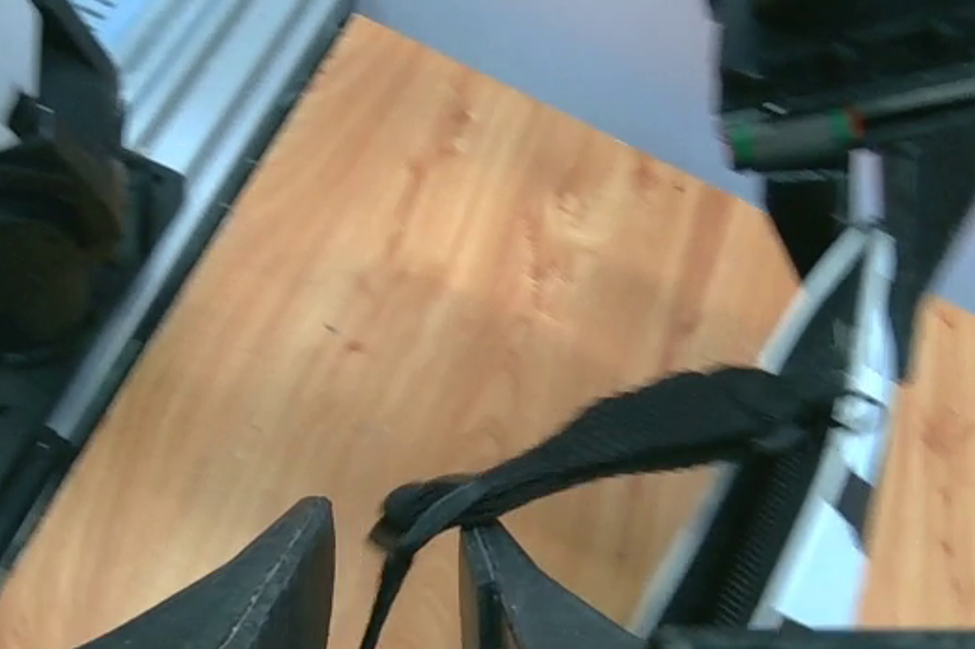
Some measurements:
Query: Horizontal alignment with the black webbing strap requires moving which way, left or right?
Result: Right.
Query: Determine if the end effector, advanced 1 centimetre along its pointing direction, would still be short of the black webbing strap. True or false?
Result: True.
